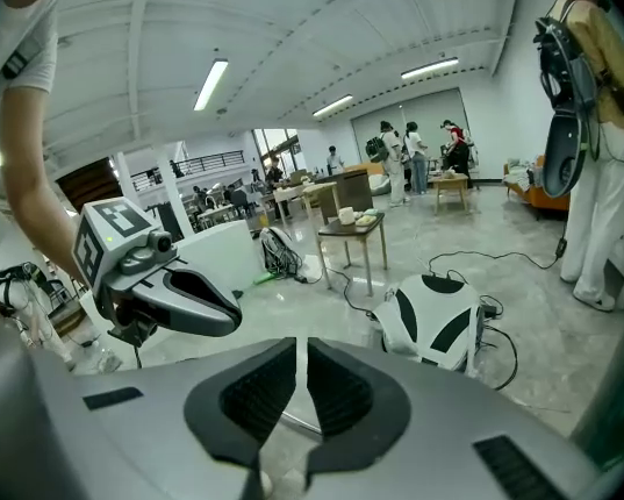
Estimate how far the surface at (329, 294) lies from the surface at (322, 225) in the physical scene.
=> approx. 1.94m
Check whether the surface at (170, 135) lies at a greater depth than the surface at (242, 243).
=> yes
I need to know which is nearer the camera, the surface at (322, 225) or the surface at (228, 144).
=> the surface at (322, 225)
